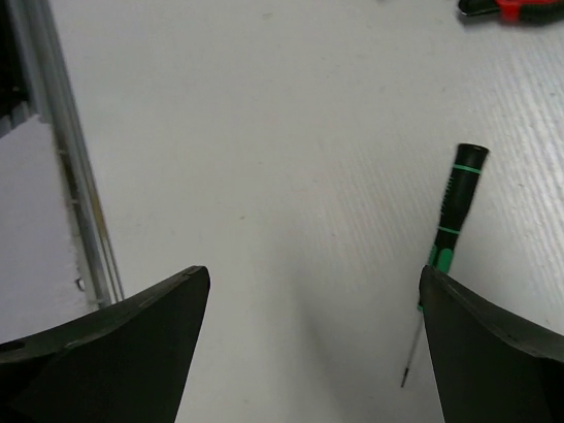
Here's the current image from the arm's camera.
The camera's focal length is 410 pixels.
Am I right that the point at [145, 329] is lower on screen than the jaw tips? yes
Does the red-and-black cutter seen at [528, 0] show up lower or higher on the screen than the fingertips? higher
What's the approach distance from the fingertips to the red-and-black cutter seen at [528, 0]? 14.1 centimeters
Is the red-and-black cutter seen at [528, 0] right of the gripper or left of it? right
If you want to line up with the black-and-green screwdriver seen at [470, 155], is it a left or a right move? right
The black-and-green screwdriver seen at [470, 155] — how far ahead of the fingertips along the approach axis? 8.9 centimeters
